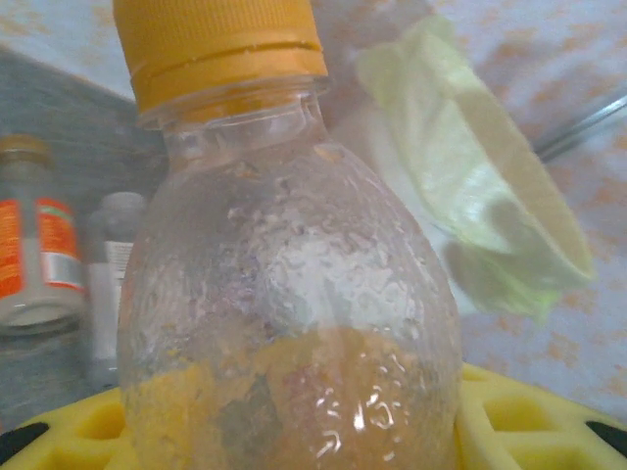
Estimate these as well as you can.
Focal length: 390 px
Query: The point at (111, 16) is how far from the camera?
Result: About 388 mm
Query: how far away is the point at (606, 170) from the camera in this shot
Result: About 655 mm
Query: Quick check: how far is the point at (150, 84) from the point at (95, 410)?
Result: About 59 mm
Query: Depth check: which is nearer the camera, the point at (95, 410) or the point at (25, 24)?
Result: The point at (95, 410)
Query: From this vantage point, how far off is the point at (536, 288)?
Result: About 296 mm
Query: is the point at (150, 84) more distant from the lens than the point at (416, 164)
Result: No
